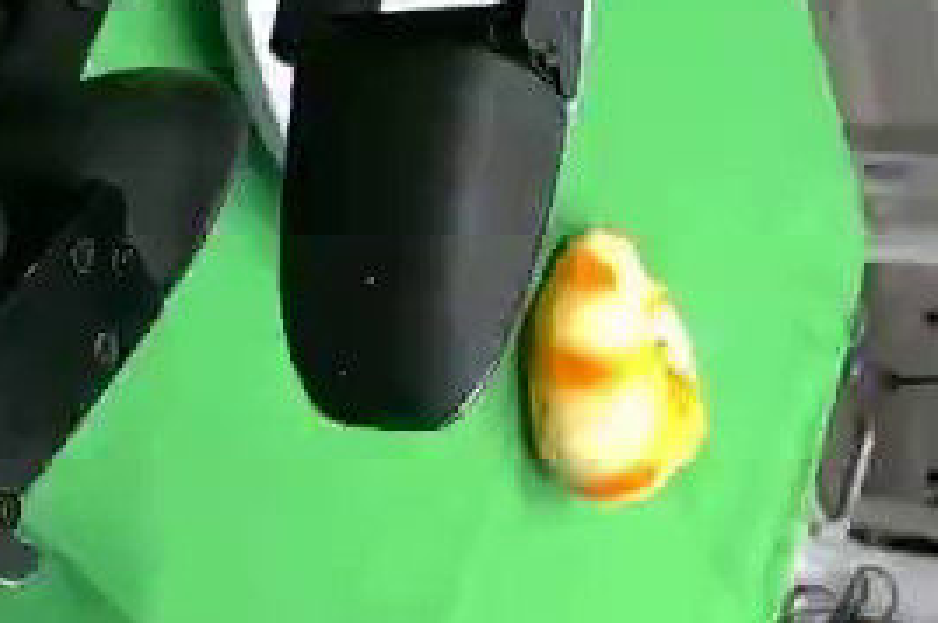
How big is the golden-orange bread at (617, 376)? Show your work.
Real span ≈ 10.0 cm
Endpoints: (617, 236), (617, 498)
Span in pixels = 498 - 236 = 262 px
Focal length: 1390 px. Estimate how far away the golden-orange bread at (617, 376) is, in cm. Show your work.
Distance from the camera = focal length * real span / span in pixels = 1390 * 10.0 / 262 = 53.1 cm
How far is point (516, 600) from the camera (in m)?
0.52
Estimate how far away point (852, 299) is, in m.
0.92
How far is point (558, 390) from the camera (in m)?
0.51
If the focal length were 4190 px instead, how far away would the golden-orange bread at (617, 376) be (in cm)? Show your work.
Distance from the camera = focal length * real span / span in pixels = 4190 * 10.0 / 262 = 159.9 cm
